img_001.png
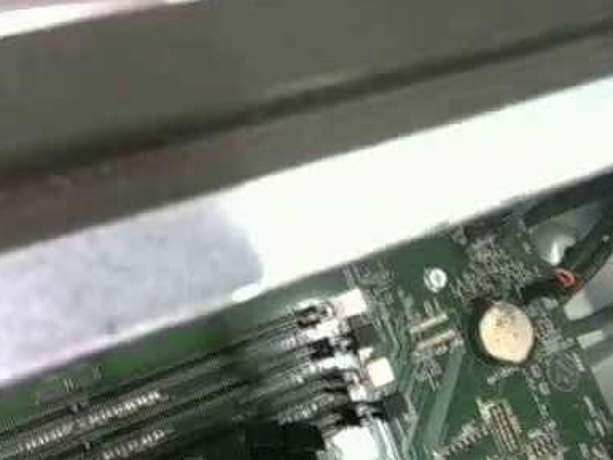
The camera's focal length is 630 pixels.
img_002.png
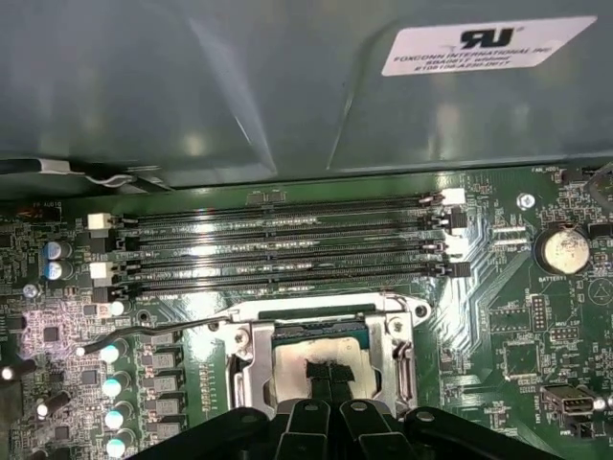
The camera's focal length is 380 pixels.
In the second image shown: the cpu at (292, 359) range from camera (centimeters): 16.6
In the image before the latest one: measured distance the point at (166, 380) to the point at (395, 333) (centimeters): 7.5
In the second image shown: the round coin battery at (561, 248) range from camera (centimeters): 16.9
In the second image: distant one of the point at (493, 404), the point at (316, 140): point at (493, 404)
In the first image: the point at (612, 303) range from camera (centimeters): 26.1
